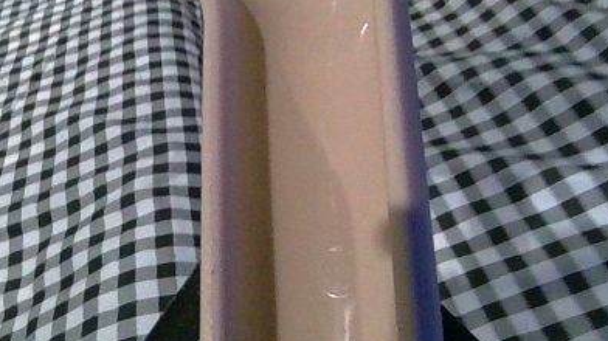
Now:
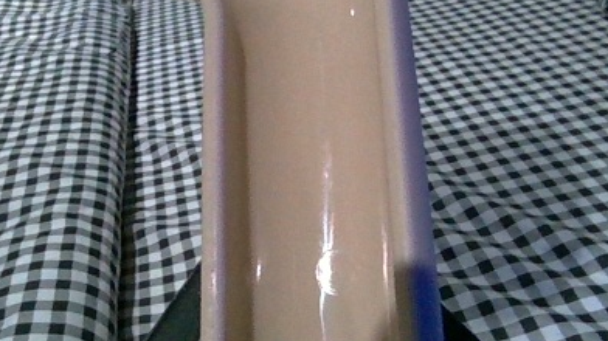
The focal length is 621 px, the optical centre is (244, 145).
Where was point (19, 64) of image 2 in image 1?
out of view
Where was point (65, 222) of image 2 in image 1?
[152, 200]
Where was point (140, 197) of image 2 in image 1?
hidden
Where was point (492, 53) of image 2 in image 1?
out of view
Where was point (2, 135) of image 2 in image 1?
[54, 92]
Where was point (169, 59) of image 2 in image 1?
out of view
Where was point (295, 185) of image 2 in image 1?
moved
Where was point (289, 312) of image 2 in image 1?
moved
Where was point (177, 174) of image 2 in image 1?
hidden
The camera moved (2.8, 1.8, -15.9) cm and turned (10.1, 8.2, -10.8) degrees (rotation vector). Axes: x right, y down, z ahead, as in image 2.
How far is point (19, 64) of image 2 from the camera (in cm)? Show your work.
Same point in image 1: out of view, so can't triangulate
Depth ≈ 76.8 cm
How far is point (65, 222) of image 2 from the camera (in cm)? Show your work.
Same point in image 1: (152, 200)
Lens distortion: small
Without the rotation = (152, 200) rotated by (-10.1, -8.2, 10.8) degrees = (34, 288)
Shift in y = 288 − 222 = 66 px
Pixels from centre = 288 − 145 = 143 px
Depth = (focal length × move down − pixels from centre × move ahead) ÷ shift = (621 × 1.8 − 143 × (-15.9)) ÷ 66 = (1117.8 − (-2273.7)) ÷ 66 = 3391.5 ÷ 66 = 51.4 cm
